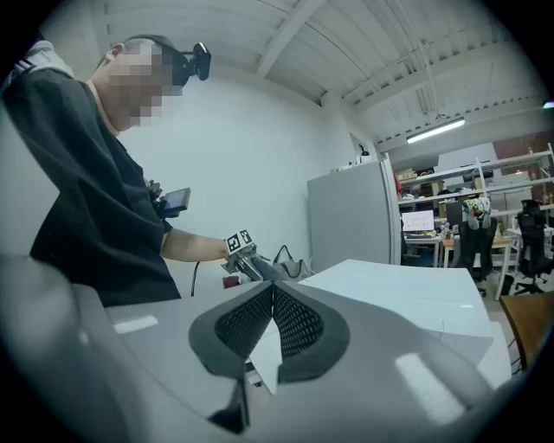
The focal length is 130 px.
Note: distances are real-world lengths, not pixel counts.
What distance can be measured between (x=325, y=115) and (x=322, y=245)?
164.2cm

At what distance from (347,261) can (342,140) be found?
1.368 m

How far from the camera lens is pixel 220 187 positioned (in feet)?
2.504

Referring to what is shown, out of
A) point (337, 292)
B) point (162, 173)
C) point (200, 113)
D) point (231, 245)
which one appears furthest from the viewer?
point (200, 113)

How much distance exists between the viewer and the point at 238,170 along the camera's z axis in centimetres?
82.7

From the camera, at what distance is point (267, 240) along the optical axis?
2.892ft

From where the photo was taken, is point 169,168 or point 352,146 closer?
point 169,168

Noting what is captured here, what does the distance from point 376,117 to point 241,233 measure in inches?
111.96

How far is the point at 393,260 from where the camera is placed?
0.520m

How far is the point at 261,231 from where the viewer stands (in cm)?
86.7

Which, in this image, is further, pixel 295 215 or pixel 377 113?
pixel 377 113

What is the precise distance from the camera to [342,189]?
0.735 m

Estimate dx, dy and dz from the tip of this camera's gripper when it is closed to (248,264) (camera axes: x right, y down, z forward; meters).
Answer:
(-0.084, 0.095, 0.310)

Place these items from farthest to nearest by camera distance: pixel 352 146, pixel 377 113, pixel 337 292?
pixel 377 113 > pixel 352 146 > pixel 337 292

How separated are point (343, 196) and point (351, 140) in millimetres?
968

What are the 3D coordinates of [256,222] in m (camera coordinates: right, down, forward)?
(-0.126, 0.022, 0.856)

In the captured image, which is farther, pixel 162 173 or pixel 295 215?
pixel 295 215

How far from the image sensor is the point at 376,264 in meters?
0.408

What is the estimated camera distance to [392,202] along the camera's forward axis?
0.526 m

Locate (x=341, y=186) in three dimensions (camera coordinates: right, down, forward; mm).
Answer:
(398, -200, 738)

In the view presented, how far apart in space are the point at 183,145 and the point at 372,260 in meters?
1.298

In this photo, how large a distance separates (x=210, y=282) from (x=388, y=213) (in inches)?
40.78

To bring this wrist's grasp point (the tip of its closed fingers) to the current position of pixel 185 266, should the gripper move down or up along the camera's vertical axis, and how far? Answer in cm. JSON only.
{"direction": "down", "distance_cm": 20.7}

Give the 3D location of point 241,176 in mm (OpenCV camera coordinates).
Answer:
(-229, -281, 832)

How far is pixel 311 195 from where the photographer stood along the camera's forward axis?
90.8cm

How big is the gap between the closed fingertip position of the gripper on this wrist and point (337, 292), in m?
0.264

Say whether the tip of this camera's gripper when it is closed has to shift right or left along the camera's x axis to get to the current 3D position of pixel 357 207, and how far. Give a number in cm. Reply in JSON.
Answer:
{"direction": "right", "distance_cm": 46.5}
